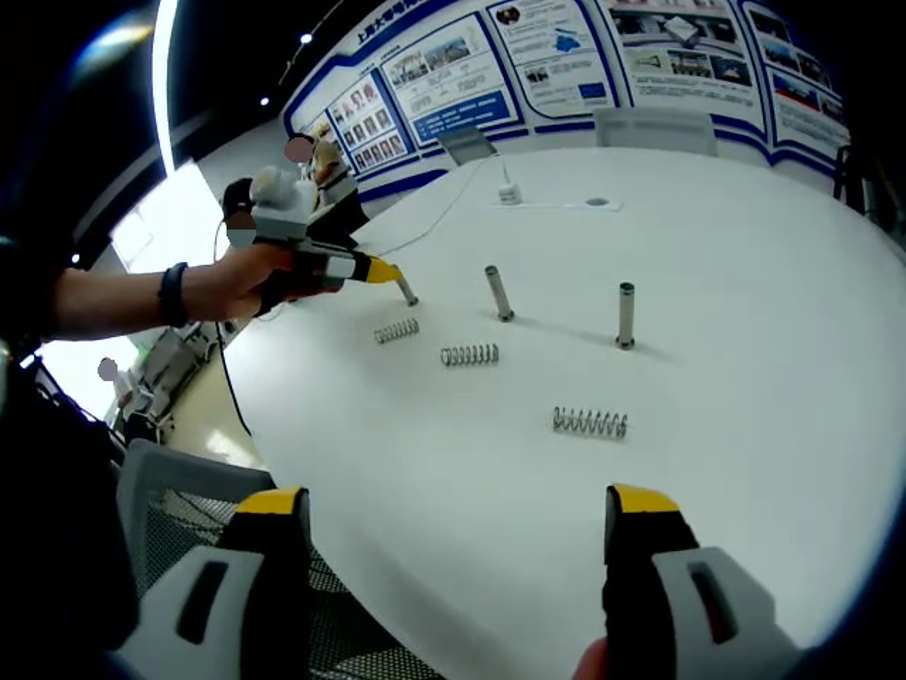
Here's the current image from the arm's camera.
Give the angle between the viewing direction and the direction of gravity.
51°
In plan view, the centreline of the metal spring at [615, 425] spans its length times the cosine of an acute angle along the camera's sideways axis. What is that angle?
23°
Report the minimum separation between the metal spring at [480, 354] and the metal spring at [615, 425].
2.9 inches
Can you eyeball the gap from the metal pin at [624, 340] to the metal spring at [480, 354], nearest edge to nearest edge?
4.0 inches
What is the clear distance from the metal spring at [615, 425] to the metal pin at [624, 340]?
2.4 inches
